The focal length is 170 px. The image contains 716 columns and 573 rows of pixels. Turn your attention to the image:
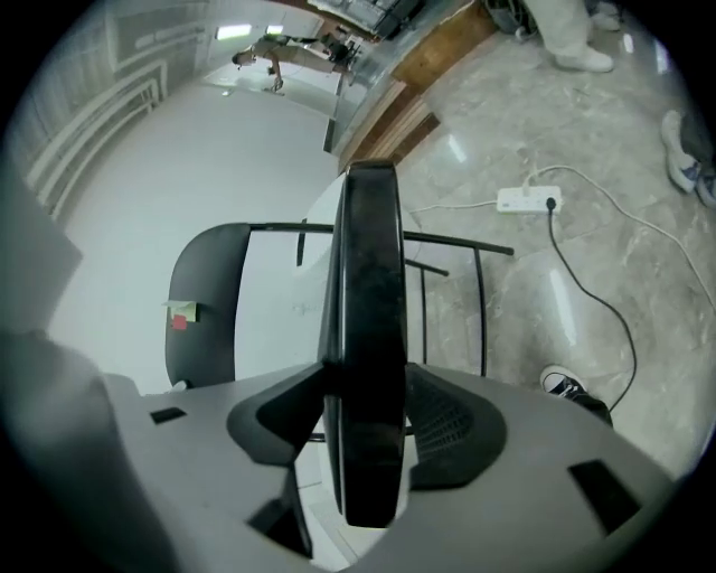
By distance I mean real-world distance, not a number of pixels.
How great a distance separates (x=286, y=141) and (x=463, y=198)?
175.8 cm

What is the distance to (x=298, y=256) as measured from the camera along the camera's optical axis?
0.84 metres

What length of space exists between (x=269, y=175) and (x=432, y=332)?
5.363ft

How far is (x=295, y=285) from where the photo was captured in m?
1.11

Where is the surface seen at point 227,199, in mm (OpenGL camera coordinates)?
(-945, 596, -978)

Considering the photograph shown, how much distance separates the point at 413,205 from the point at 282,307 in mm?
1017

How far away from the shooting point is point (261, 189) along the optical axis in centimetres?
112.9

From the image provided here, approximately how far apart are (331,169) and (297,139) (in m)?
0.54

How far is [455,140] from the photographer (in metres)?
0.67

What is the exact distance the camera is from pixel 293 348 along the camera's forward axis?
99.2 cm

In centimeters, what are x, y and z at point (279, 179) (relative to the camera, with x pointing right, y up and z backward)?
(-66.8, 86.6, -123.0)

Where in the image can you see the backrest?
(207,303)

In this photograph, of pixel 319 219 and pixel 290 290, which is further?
pixel 290 290

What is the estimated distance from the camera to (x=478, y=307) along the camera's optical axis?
563 millimetres

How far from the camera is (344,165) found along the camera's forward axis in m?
1.47

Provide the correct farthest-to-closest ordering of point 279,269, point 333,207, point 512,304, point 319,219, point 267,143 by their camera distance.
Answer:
point 267,143 > point 279,269 > point 319,219 > point 333,207 > point 512,304

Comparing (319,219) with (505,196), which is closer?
(505,196)

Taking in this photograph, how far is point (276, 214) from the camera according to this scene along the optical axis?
115.5cm
